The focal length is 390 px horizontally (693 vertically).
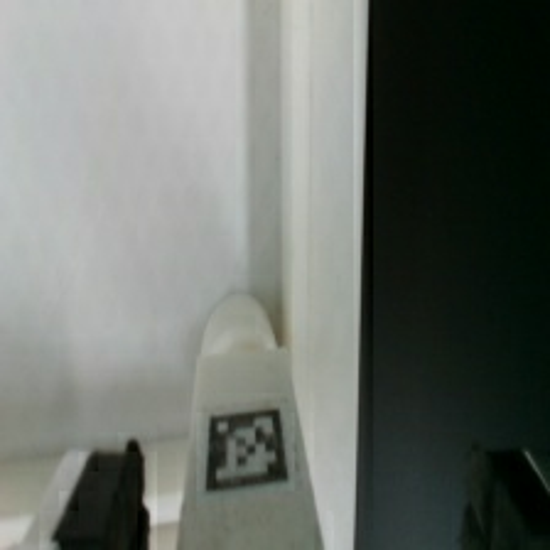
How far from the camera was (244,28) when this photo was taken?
152 millimetres

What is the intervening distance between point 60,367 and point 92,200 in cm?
4.1

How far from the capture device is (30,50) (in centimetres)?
14.1

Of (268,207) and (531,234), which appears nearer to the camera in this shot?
(268,207)

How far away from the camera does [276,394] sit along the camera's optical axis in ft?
0.383

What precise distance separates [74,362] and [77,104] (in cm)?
5.7

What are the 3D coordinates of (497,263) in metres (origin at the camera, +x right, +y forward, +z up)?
(0.105, 0.187, 0.002)

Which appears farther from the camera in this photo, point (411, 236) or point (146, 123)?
point (411, 236)

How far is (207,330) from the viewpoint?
16.0 centimetres

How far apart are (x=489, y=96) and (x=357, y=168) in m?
0.079

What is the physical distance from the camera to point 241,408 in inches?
4.43

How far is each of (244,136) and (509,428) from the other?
160mm

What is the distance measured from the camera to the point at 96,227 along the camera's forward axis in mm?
152

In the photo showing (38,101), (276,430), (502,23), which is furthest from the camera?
(502,23)

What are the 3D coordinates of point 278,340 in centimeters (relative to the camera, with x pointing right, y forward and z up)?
(0.0, 16.9, -1.7)

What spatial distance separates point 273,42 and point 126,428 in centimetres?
10.8

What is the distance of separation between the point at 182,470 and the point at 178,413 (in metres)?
0.017

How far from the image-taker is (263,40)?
0.154 meters

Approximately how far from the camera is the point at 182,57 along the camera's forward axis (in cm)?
15.0

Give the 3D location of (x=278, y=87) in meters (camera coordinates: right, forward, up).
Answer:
(0.000, 0.156, 0.042)

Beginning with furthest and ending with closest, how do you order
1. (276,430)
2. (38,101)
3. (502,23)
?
(502,23)
(38,101)
(276,430)

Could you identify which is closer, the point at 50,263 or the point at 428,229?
the point at 50,263

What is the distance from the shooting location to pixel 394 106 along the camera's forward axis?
0.169 m
